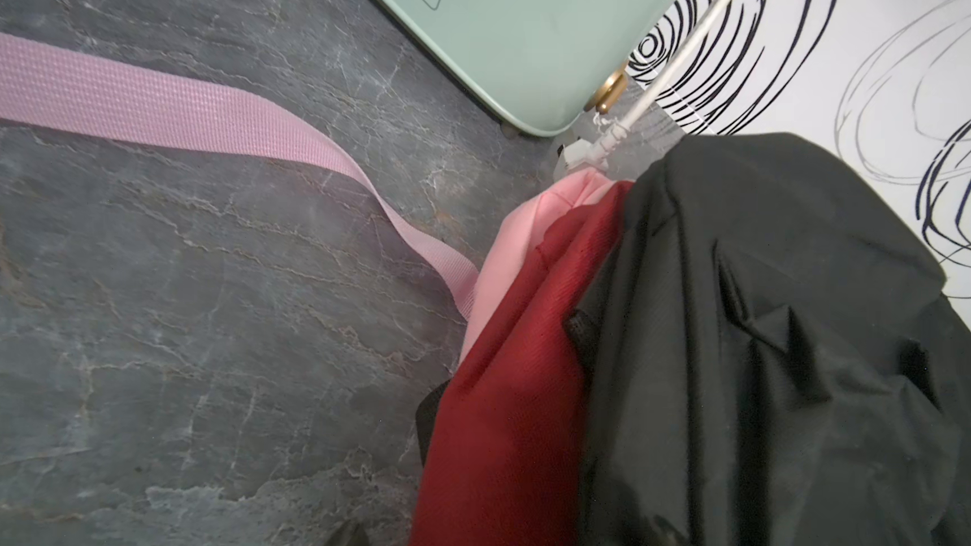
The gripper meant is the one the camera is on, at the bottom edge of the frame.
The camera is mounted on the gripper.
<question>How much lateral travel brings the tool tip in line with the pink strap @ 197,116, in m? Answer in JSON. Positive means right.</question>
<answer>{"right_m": -0.131}</answer>
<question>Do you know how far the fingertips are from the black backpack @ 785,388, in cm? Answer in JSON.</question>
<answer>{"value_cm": 11.4}</answer>
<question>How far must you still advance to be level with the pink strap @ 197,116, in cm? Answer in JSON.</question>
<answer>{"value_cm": 11.9}</answer>
